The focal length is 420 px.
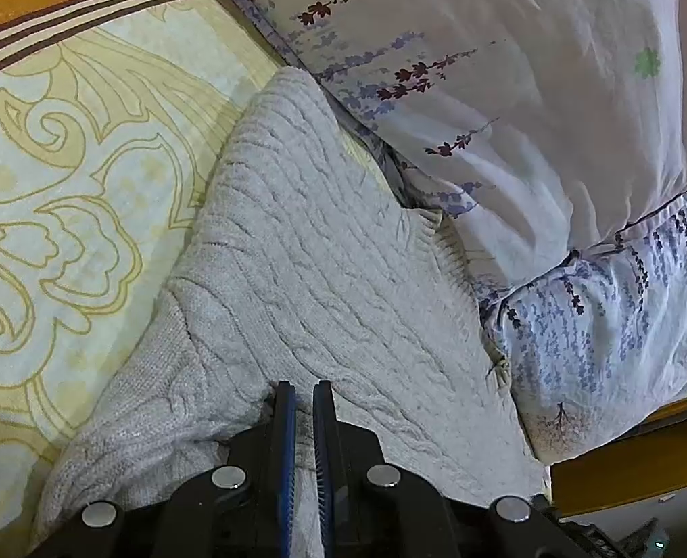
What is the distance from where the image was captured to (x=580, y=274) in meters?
0.364

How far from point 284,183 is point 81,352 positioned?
3.91 inches

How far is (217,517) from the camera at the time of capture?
0.206 ft

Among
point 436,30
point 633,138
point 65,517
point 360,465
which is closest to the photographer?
point 65,517

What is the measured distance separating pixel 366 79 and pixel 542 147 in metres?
0.131

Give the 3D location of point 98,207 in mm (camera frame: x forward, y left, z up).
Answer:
(95, 64, 19)

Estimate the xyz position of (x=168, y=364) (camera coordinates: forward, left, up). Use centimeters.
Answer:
(9.0, 4.1, -2.0)

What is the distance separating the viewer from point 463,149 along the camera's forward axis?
10.04 inches

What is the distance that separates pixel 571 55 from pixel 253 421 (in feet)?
0.805

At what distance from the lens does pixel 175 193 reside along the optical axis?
4.78 inches

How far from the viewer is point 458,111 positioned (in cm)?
23.8

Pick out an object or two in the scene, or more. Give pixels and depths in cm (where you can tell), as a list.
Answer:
- flowered pillow (505,54): 19.9 cm
- grey cable-knit sweater (302,257)

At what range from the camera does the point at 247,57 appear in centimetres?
19.1

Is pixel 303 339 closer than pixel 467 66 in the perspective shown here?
Yes

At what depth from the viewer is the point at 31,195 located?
0.078 metres

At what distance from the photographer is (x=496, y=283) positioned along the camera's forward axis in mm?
340

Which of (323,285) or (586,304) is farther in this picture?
(586,304)

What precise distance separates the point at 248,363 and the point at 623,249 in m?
0.401
